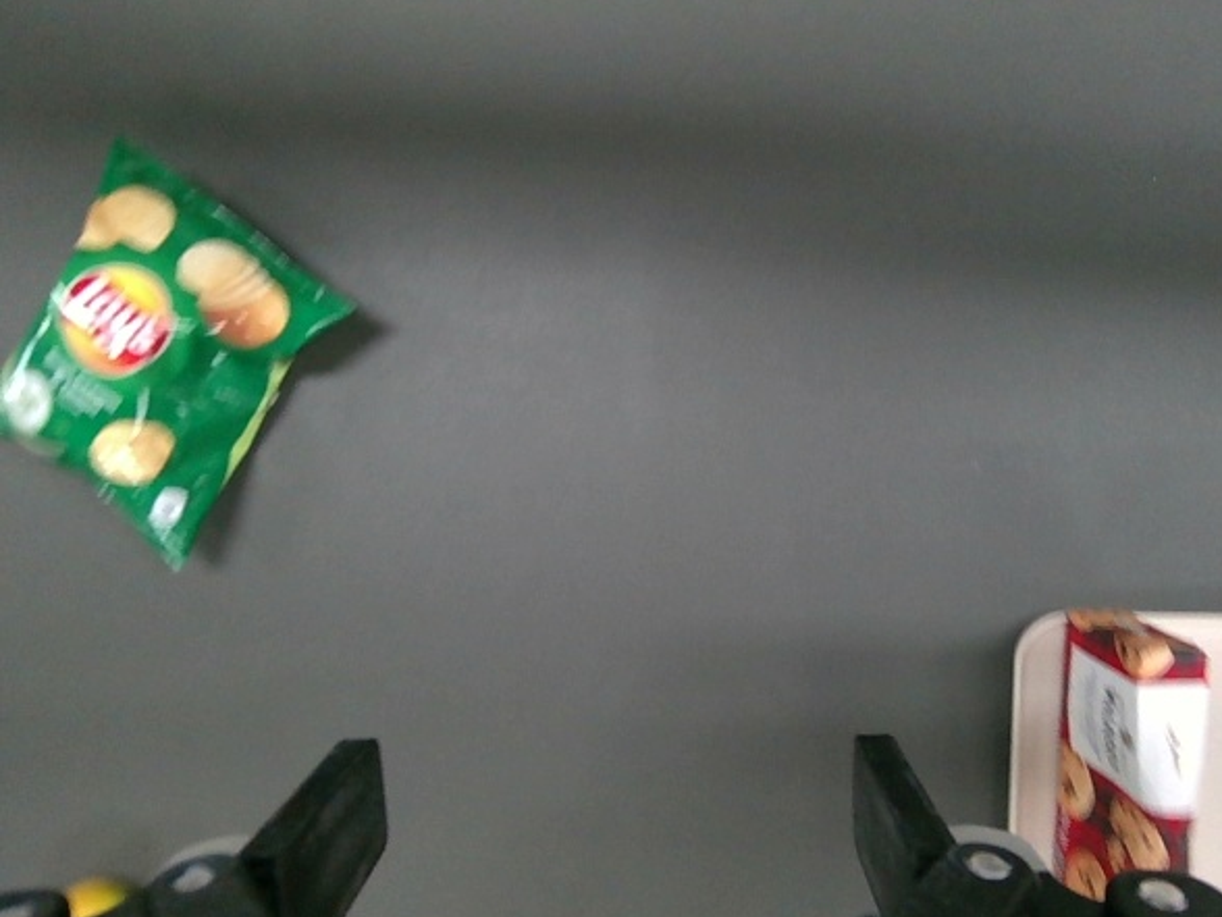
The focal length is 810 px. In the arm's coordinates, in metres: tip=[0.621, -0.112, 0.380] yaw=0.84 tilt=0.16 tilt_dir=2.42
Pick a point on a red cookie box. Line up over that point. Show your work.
Red cookie box: at (1133, 751)
Where the gripper would land: (651, 558)
Error right in the image ≈ 0.271 m
Error up in the image ≈ -0.101 m
Image right, in the arm's axes = (cos(yaw), sin(yaw)) = (cos(0.84), sin(0.84)) = (0.667, 0.745)
Image up, in the arm's axes = (-sin(yaw), cos(yaw)) = (-0.745, 0.667)
Move = error right * image right + error up * image up = 0.271 * (0.667, 0.745) + (-0.101) * (-0.745, 0.667) = (0.256, 0.135) m
New position = tip + move = (0.621, -0.112) + (0.256, 0.135) = (0.877, 0.023) m
Length of the move = sqrt(0.256^2 + 0.135^2) = 0.289 m
Lined up before moving (within 0.02 m)? 0.289 >= 0.02, so no
